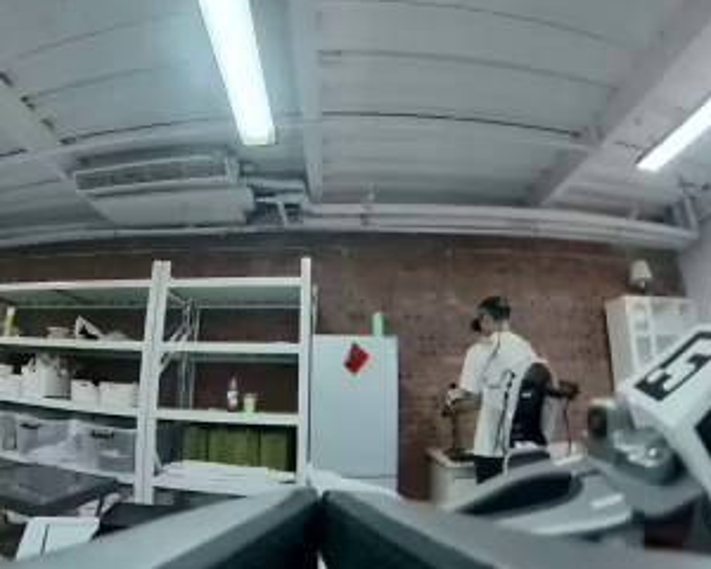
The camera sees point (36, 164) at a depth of 2.29 m.
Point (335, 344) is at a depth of 2.17 m.
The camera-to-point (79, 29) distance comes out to 1.37 m.
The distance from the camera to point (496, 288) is 3.05 m.
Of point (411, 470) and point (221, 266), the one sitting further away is point (221, 266).
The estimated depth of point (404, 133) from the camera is 2.50 m.
